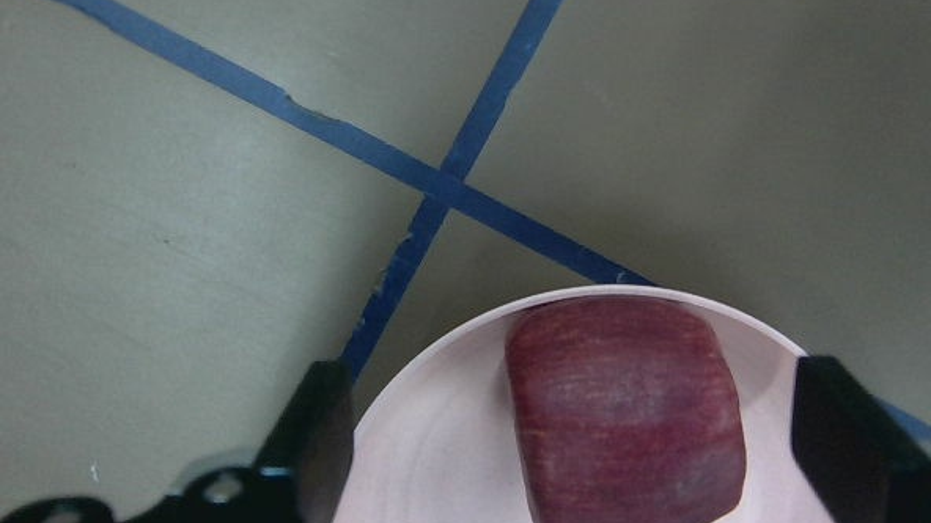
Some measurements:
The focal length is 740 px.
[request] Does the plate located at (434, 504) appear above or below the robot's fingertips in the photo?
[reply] below
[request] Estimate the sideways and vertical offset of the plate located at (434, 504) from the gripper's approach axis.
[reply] left 4.4 centimeters, then down 9.5 centimeters
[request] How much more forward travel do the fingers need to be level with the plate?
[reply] around 9.5 centimeters
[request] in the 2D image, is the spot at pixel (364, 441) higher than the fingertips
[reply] no
